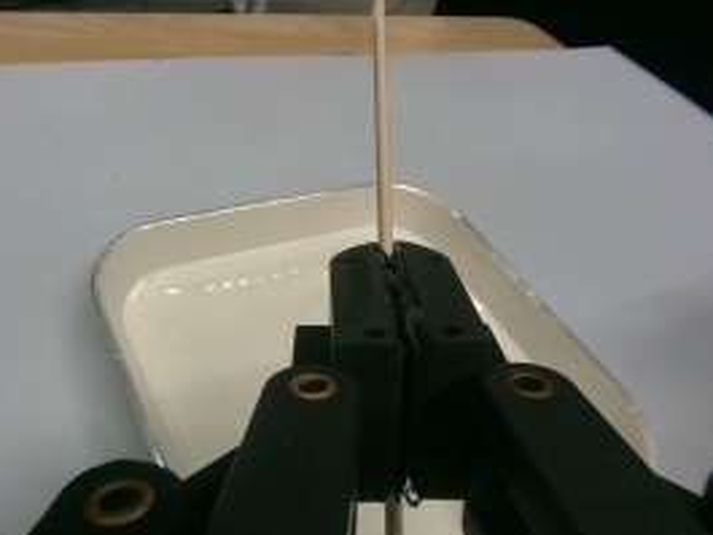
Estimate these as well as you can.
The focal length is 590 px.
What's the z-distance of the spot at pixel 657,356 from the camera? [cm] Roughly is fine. 25 centimetres.
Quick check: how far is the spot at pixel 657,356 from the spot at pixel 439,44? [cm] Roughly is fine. 30 centimetres.
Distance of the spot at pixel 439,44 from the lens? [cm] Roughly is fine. 46 centimetres.
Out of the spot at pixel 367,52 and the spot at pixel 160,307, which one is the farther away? The spot at pixel 367,52.
